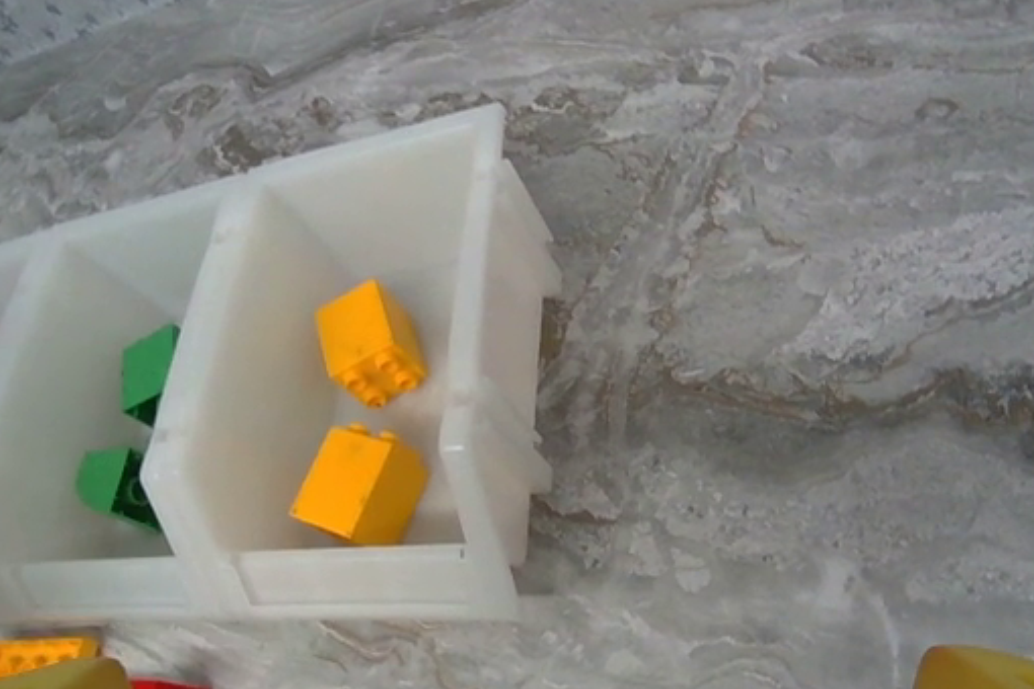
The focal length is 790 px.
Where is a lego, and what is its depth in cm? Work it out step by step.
Location: (365, 479)
Endpoints: (340, 538), (387, 432)
Apparent span = sqrt((387 - 340)^2 + (538 - 432)^2) = 116 px
Real span: about 4.3 cm
Depth = focal length * real span / apparent span = 790 * 4.3 / 116 = 29.3 cm
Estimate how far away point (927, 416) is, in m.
0.261
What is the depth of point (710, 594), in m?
0.263
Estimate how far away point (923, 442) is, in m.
0.258
